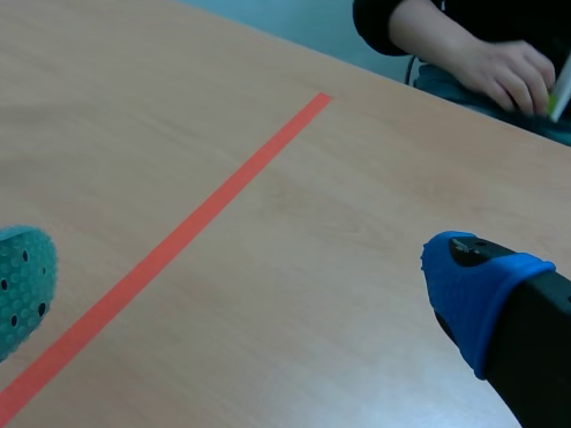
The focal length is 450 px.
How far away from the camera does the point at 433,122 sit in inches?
22.16

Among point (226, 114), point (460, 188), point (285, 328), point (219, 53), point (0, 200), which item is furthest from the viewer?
point (219, 53)

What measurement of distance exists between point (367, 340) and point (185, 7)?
0.598 metres

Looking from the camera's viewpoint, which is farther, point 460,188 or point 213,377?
point 460,188

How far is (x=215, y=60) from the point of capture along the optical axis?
613mm

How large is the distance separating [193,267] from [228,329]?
0.066 meters

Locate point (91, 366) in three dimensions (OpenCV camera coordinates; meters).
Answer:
(-0.138, 0.108, 0.314)

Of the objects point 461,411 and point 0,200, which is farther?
point 0,200

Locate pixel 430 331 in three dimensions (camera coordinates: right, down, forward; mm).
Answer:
(118, 96, 362)

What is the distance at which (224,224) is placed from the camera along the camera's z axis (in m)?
0.418

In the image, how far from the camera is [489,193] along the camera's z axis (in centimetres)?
48.6

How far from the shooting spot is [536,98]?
60.4 centimetres

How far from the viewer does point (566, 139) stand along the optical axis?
762 millimetres

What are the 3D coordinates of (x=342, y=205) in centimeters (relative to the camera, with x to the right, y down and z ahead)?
(5.6, -0.8, 45.0)

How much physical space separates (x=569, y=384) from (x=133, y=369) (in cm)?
30.1

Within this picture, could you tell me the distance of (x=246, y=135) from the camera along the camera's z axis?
51.1 centimetres

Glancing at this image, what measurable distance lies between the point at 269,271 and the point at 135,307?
0.113 m

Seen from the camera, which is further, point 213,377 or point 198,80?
point 198,80

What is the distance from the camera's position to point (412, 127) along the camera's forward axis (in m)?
0.552

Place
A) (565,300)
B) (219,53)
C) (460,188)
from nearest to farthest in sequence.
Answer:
(565,300)
(460,188)
(219,53)

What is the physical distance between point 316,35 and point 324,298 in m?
0.869

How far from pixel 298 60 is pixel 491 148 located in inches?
11.04

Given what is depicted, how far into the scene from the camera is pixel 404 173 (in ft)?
1.617
